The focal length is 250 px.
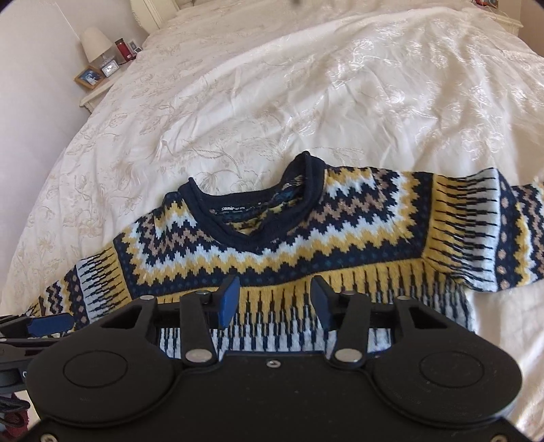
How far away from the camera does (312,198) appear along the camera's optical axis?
28.3cm

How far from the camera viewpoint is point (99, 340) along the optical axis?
0.05 meters

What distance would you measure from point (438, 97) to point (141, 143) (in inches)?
22.73

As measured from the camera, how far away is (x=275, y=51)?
20.19 inches

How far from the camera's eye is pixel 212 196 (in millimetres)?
333

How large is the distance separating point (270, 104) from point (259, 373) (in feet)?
1.36

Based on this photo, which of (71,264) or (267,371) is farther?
(71,264)

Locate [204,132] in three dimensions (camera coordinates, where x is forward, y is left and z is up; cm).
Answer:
(40.2, 12.0, 15.6)

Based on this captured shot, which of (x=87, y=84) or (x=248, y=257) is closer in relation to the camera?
(x=248, y=257)

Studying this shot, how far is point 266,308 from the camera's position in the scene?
24.7 centimetres

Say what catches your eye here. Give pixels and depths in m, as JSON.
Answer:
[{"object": "small clock", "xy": [109, 69], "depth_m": 1.185}, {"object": "white-shaded lamp", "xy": [96, 44], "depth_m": 1.045}, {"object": "red cylindrical container", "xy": [122, 51], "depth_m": 1.180}, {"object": "cream-painted bedside table", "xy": [97, 95], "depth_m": 1.186}]

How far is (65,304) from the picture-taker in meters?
0.29

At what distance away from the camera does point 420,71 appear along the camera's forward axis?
381 mm

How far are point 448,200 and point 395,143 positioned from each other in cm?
10.5

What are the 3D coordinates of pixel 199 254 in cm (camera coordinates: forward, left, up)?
(28.5, 8.8, -3.6)

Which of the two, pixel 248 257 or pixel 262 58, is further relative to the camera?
pixel 262 58

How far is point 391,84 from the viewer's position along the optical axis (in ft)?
1.13

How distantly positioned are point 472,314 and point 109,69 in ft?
6.48
